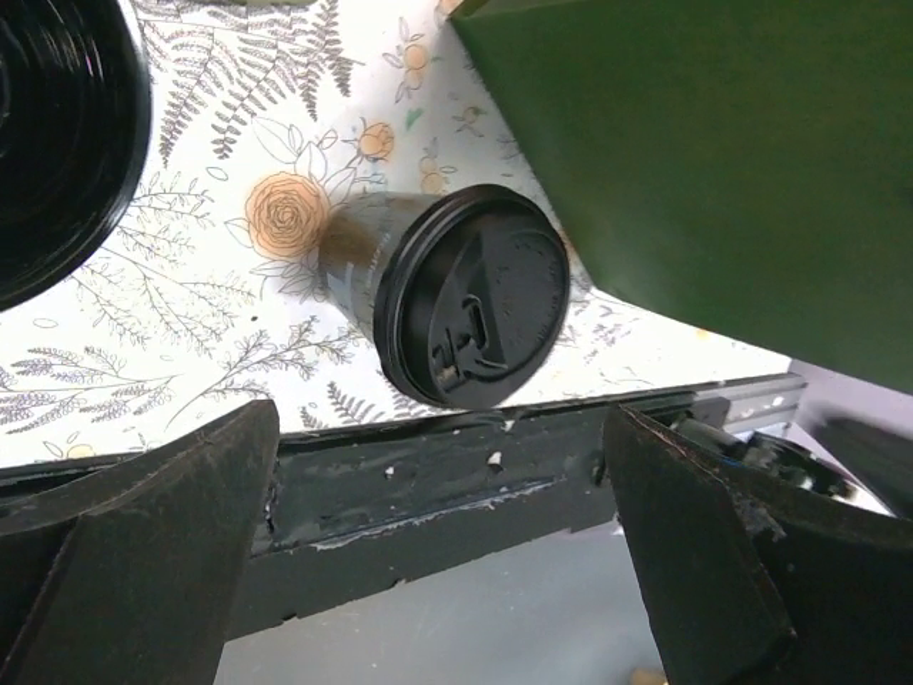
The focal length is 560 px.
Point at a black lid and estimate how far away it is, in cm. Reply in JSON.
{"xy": [474, 293], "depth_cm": 20.3}
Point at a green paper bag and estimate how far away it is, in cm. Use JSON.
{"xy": [718, 146], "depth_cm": 21.1}
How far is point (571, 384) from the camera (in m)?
0.429
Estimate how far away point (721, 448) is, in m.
0.491
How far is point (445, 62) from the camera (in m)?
0.277
